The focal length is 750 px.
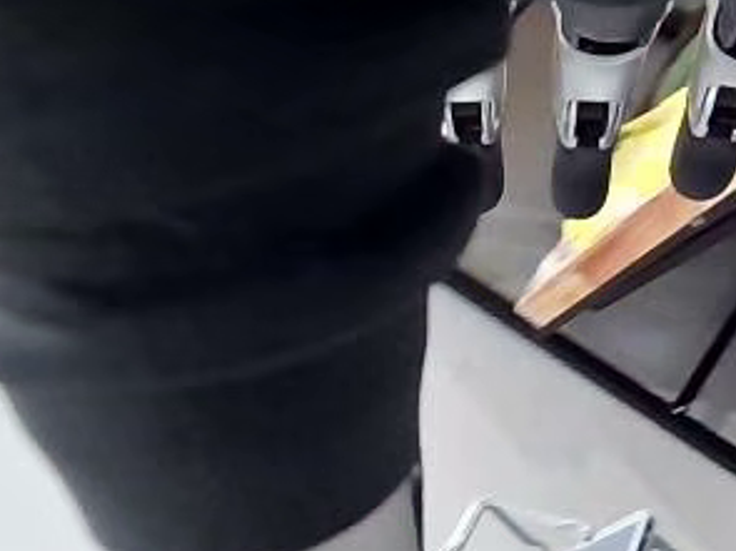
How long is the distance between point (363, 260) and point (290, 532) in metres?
0.047

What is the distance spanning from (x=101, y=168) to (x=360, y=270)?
0.079ft

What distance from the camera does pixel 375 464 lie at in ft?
0.336

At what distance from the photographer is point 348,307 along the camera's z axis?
0.245 ft

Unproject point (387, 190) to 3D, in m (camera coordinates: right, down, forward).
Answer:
(0.002, -0.008, 0.072)

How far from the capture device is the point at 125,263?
7.0cm

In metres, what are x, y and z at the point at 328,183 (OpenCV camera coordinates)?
(-0.003, -0.008, 0.068)

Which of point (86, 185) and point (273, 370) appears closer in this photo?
point (86, 185)

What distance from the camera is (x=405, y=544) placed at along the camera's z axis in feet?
0.377

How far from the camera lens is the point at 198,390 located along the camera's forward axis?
86mm

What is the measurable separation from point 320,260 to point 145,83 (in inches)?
0.86

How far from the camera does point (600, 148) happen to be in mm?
195

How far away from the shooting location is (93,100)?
0.058 metres

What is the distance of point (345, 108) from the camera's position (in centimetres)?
6.4

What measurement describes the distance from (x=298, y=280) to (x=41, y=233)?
0.071ft

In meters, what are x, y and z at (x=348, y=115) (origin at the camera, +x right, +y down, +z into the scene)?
(-0.002, -0.013, 0.064)

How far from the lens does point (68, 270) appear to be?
0.230 feet
